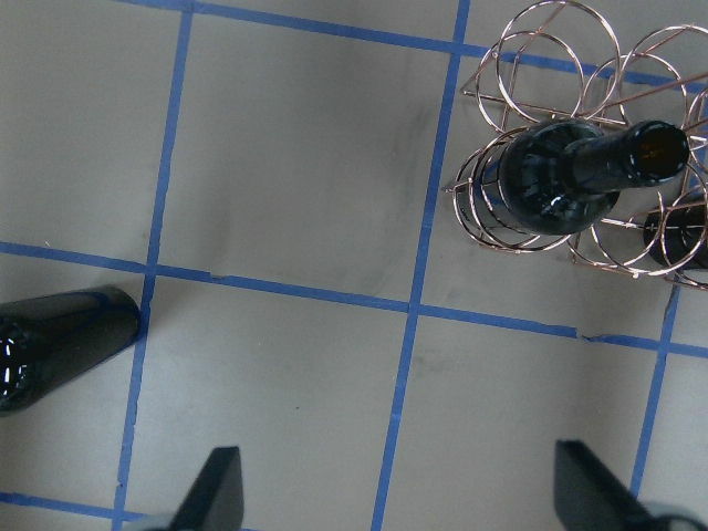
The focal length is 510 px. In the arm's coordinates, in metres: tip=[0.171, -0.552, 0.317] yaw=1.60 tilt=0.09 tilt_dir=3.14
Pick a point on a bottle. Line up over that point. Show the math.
Bottle: at (564, 172)
Where the gripper would land: (370, 327)
Offset right in the image ≈ 0.105 m
Offset up in the image ≈ 0.108 m
Image right, in the arm's axes = (cos(yaw), sin(yaw)) = (cos(1.60), sin(1.60)) = (-0.029, 1.000)
Image up, in the arm's axes = (-sin(yaw), cos(yaw)) = (-1.000, -0.029)
Move = offset right × image right + offset up × image up = 0.105 × (-0.029, 1.000) + 0.108 × (-1.000, -0.029) = (-0.111, 0.102) m
Goal = tip + move = (0.171, -0.552) + (-0.111, 0.102) = (0.060, -0.450) m
Length of the move = √((-0.111)² + 0.102²) = 0.151 m
Lined up to begin with (within 0.02 m)? 0.151 ≥ 0.02, so no
